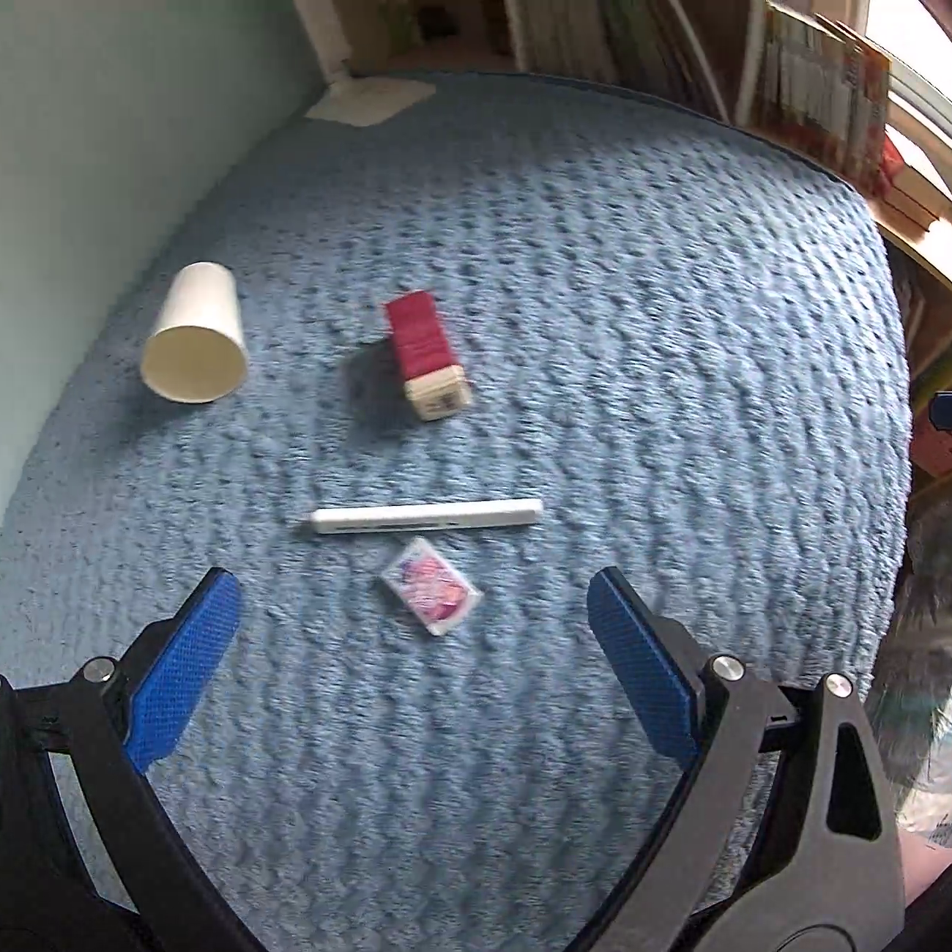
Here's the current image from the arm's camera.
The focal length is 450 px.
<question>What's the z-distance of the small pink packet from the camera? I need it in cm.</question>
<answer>21.7</answer>
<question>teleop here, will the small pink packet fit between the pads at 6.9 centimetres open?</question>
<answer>yes</answer>
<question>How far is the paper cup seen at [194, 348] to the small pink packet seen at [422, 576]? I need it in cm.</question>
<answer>19.5</answer>
